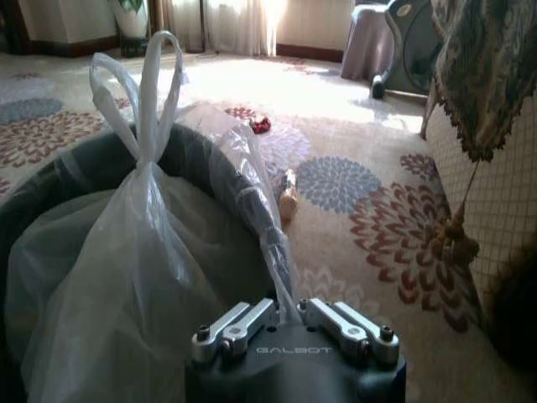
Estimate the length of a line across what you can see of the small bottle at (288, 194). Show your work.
Real span ~ 18.3 cm
Opposite edges: (287, 224), (290, 170)
Apparent span = sqrt((290 - 287)**2 + (224 - 170)**2) = 54 px
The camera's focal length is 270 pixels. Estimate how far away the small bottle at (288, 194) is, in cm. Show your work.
Distance from the camera = focal length * real span / apparent span = 270 * 18.3 / 54 = 91.5 cm
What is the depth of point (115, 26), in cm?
292.9
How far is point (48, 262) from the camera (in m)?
0.181
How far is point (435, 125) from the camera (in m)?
1.134
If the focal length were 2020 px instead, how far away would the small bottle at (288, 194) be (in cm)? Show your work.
Distance from the camera = focal length * real span / apparent span = 2020 * 18.3 / 54 = 684.6 cm
